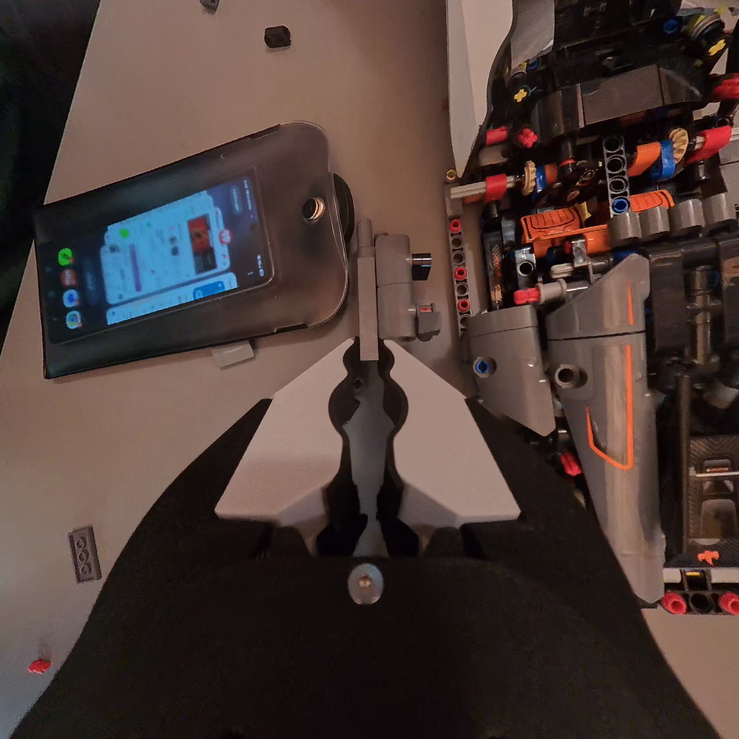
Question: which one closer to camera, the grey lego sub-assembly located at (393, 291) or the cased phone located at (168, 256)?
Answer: The grey lego sub-assembly.

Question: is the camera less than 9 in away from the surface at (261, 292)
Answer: Yes.

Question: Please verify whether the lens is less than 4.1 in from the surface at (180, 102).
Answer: No.

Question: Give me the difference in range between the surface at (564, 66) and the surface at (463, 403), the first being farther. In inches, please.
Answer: 0.9 in.

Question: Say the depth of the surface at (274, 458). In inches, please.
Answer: 2.9 in.

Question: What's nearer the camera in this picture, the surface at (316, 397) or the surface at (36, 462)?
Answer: The surface at (316, 397).

